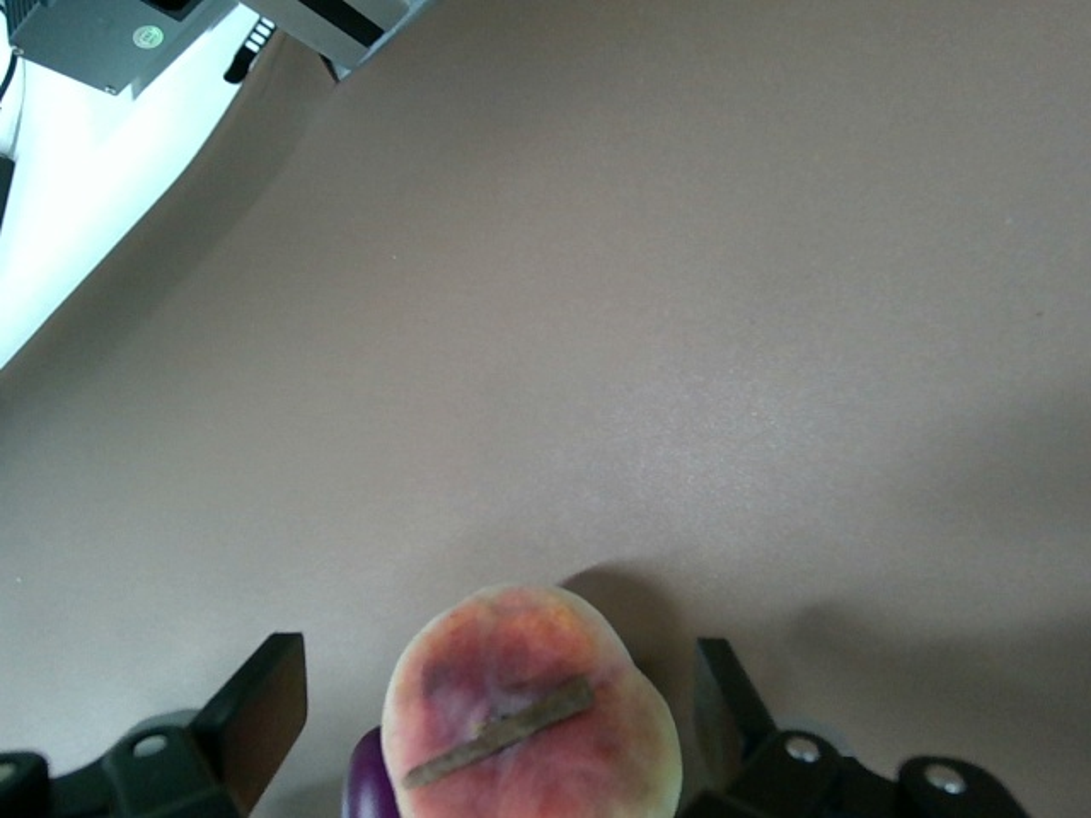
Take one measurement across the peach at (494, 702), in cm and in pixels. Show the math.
Actual size ≈ 6.9 cm
Edge pixels: (384, 702), (663, 702)
Apparent size = 663 − 384 = 279 px
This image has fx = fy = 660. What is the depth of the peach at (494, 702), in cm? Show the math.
Distance from the camera = focal length × actual size / apparent size = 660 × 6.9 / 279 = 16.3 cm
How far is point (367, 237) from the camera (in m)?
0.271
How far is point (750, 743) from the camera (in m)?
0.112
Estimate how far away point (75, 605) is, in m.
0.362
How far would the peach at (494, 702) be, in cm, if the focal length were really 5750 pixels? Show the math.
Distance from the camera = focal length × actual size / apparent size = 5750 × 6.9 / 279 = 142.2 cm
